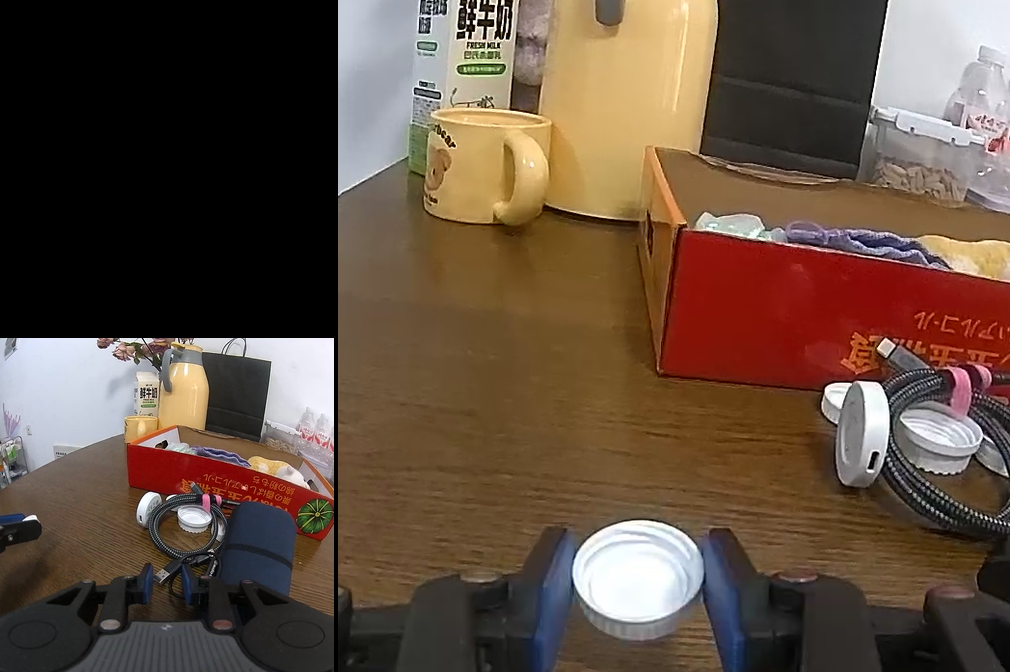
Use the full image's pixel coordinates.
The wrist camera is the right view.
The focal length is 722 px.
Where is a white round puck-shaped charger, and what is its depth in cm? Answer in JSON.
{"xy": [864, 436], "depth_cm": 25.0}
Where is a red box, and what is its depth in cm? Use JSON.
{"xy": [840, 328], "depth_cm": 32.2}
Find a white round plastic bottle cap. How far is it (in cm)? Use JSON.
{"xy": [639, 580], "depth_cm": 13.8}
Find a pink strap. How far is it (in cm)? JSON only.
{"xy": [961, 392], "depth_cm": 29.3}
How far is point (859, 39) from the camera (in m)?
0.623
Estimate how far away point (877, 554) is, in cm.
23.5
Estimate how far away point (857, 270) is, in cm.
30.8
